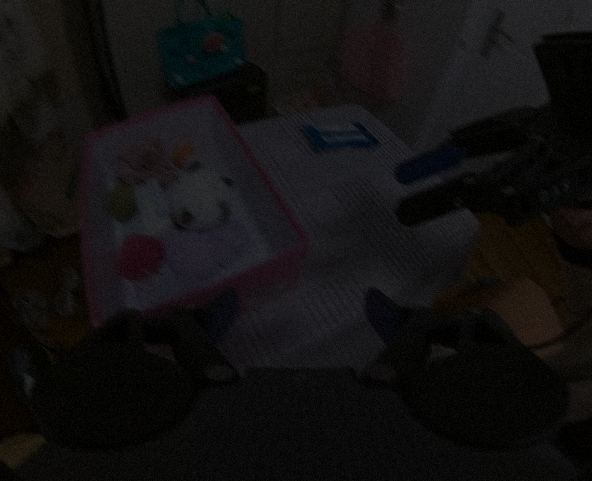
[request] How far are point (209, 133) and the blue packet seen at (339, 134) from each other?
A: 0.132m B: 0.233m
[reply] B
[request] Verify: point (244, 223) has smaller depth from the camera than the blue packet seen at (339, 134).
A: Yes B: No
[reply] A
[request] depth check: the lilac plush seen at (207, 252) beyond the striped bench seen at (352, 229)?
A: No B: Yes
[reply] A
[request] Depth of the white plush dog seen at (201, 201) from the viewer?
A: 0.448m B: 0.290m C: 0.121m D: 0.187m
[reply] B
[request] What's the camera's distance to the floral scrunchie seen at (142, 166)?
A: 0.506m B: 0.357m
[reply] B
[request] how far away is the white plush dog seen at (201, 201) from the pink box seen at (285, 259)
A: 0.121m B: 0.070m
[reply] A
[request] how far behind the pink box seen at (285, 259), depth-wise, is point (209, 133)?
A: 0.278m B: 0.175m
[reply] B
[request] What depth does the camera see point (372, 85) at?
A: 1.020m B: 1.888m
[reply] A
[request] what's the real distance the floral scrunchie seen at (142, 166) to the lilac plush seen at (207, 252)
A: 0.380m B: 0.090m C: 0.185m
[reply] C
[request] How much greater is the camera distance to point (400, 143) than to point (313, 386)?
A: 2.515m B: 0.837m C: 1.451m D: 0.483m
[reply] D
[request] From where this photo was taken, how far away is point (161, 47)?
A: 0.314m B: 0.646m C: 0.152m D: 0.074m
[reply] B
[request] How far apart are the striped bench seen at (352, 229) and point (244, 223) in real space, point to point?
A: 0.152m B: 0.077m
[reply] A
